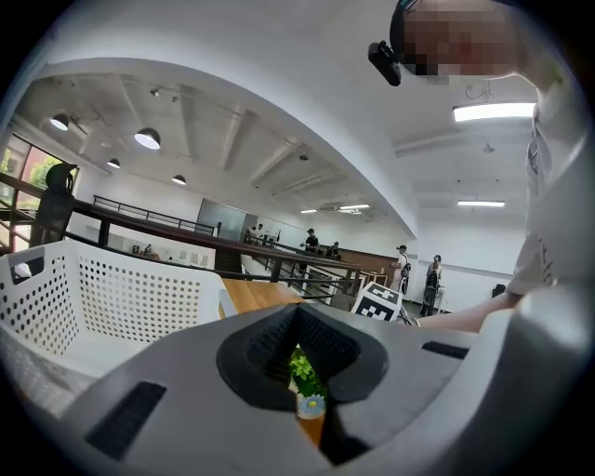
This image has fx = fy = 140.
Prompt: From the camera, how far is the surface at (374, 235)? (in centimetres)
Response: 505.5 centimetres

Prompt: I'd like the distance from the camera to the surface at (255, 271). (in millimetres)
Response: 4656 millimetres

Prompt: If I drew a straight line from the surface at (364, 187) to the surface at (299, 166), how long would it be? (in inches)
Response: 112.5 inches

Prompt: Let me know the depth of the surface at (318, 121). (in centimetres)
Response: 115.1 centimetres

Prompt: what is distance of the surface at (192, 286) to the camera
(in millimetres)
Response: 232 millimetres

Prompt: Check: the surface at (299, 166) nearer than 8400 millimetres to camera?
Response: yes

